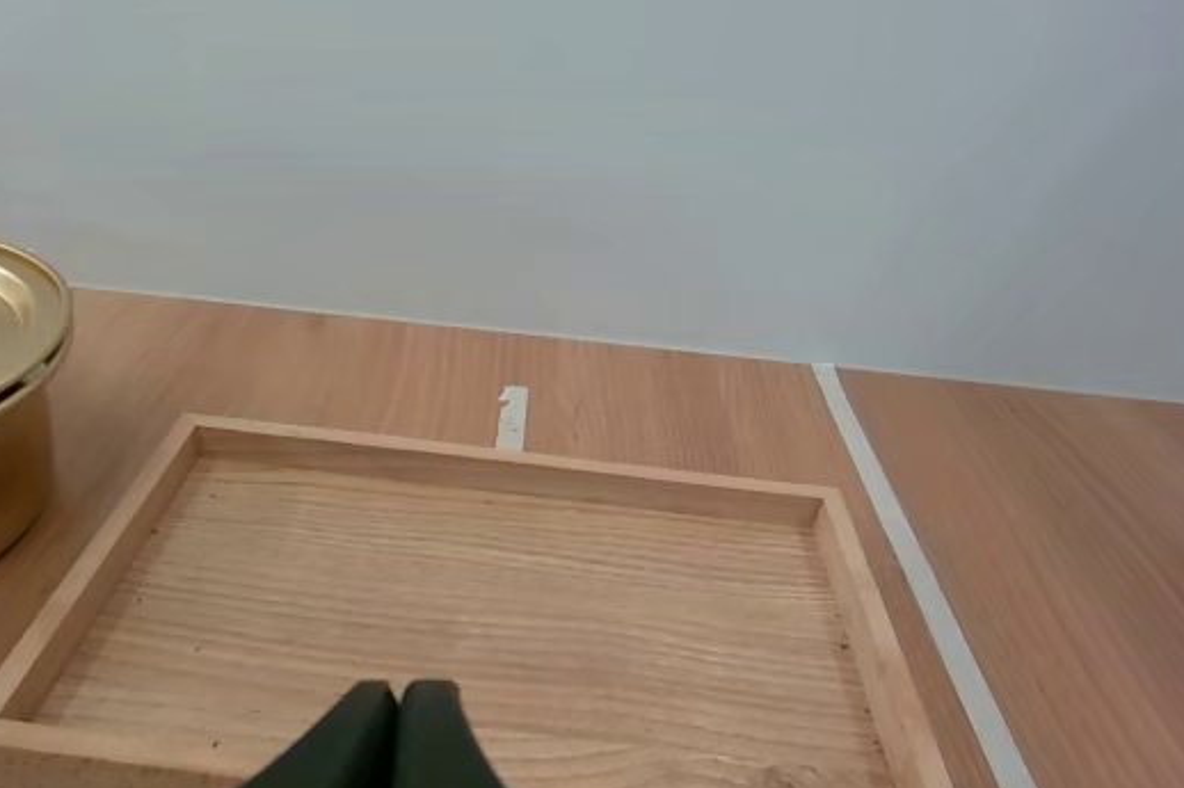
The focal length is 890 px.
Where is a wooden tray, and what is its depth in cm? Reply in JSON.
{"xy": [668, 645], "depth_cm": 29.2}
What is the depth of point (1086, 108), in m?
0.397
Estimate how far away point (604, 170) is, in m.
0.429
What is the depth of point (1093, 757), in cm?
27.8
